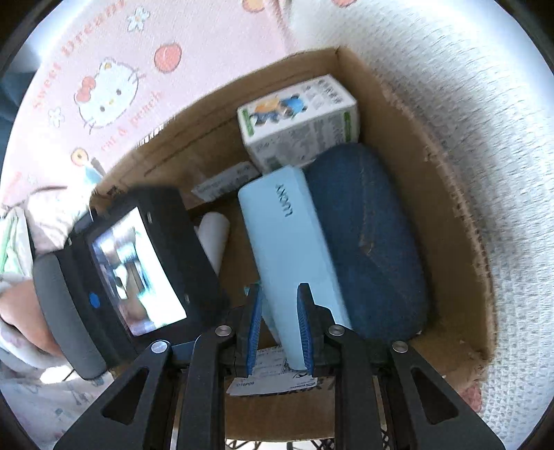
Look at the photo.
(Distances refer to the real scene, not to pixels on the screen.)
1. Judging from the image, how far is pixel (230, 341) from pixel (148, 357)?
~3.3 centimetres
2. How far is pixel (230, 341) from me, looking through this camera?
~7.0 centimetres
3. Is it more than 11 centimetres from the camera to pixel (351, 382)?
nope
